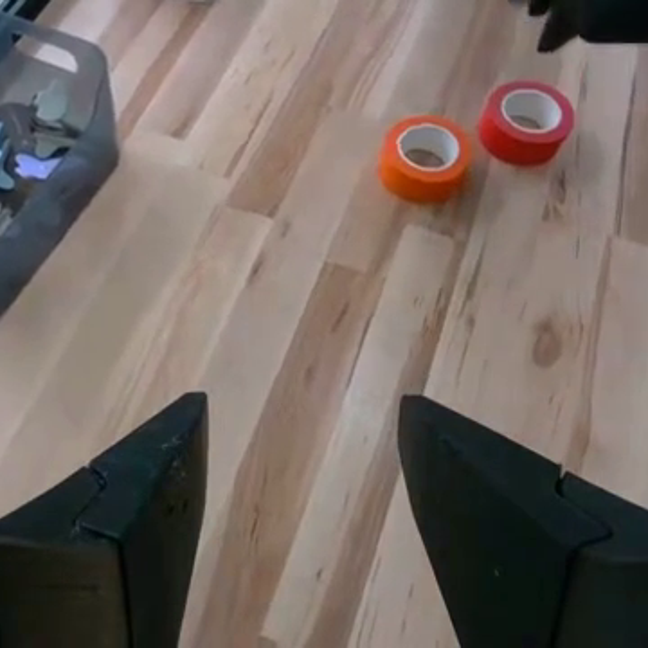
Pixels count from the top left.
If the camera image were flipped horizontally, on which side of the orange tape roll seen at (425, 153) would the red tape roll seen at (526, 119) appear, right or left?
left
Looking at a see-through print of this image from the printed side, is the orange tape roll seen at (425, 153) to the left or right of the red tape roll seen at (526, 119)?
left
